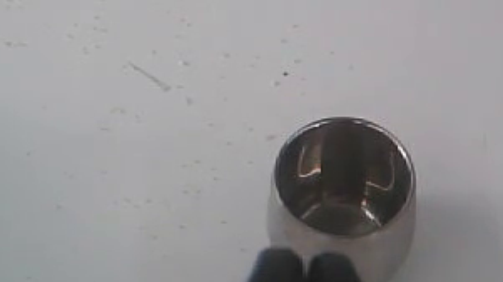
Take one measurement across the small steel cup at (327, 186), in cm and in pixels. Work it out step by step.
Real size ≈ 7.2 cm
Edges: (275, 163), (413, 225)
Apparent size = sqrt((413 - 275)^2 + (225 - 163)^2) = 151 px
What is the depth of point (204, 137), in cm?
49.0
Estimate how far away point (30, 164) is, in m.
0.479
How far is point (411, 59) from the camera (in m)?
0.528
